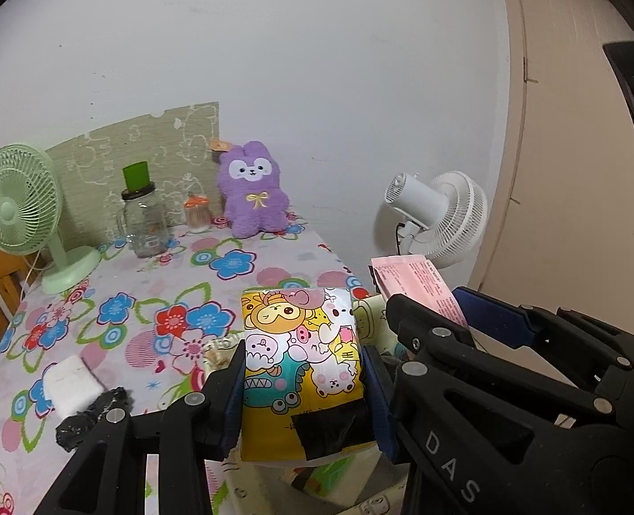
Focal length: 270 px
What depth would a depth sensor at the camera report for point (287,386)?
0.092 m
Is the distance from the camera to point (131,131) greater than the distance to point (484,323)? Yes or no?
yes
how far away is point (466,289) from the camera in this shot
0.136 m
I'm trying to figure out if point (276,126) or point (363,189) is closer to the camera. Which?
point (276,126)
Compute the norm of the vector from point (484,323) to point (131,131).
0.691 m
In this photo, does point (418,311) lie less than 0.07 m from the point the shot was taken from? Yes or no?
no
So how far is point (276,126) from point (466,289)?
0.606 m
